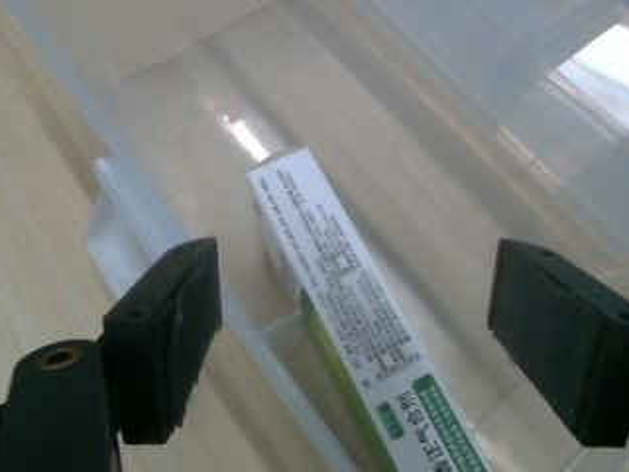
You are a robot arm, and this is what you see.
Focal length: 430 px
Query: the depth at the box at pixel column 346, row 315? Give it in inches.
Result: 5.8
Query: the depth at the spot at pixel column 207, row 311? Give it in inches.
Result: 3.6
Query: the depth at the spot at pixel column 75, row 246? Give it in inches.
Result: 9.9
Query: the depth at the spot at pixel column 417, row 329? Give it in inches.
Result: 9.7
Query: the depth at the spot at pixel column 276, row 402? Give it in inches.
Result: 8.9
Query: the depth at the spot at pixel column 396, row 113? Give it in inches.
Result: 11.6
